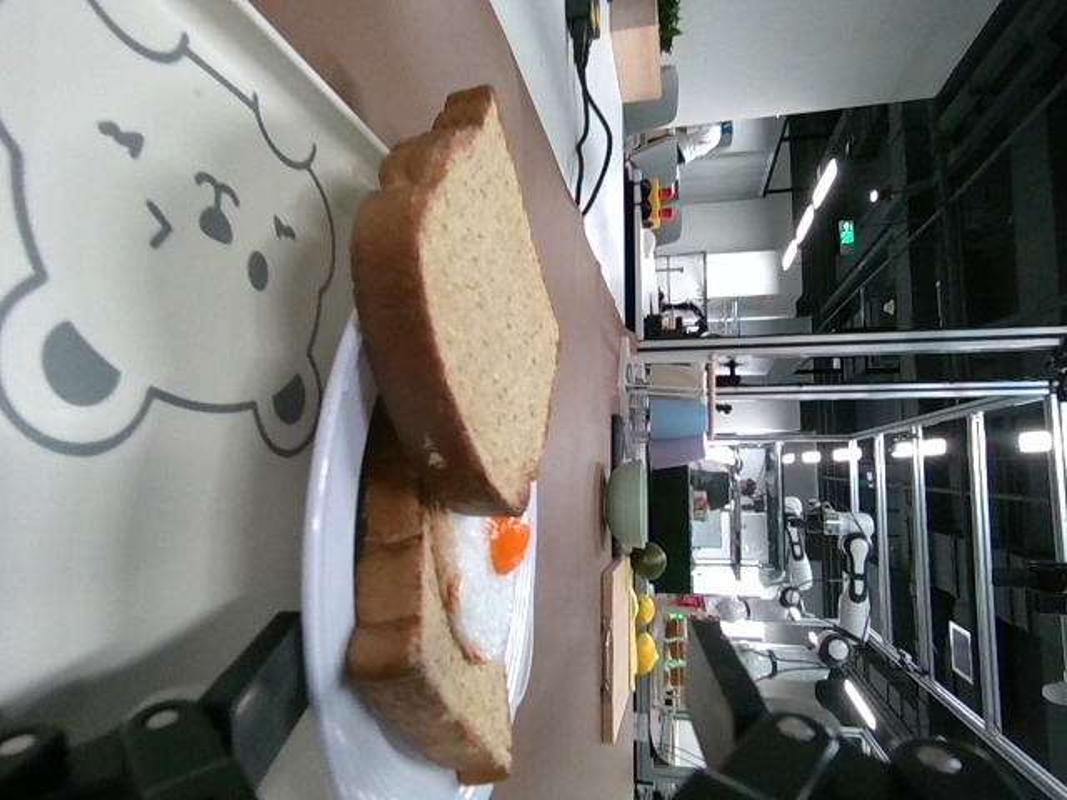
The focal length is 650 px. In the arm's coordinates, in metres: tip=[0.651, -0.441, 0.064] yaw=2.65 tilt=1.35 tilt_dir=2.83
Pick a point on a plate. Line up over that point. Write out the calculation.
Plate: at (375, 765)
Spot straight below the gripper: (425, 648)
Gap right in the image ≈ 0.001 m
Gap up in the image ≈ -0.031 m
Image right, in the arm's axes = (cos(yaw), sin(yaw)) = (cos(2.65), sin(2.65)) = (-0.882, 0.472)
Image up, in the arm's axes = (-sin(yaw), cos(yaw)) = (-0.472, -0.882)
Move = gap right × image right + gap up × image up = 0.001 × (-0.882, 0.472) + (-0.031) × (-0.472, -0.882) = (0.014, 0.028) m
Target = tip + move = (0.651, -0.441) + (0.014, 0.028) = (0.665, -0.413) m
Length of the move = √(0.014² + 0.028²) = 0.031 m
Lined up to begin with (within 0.02 m)? 0.031 ≥ 0.02, so no
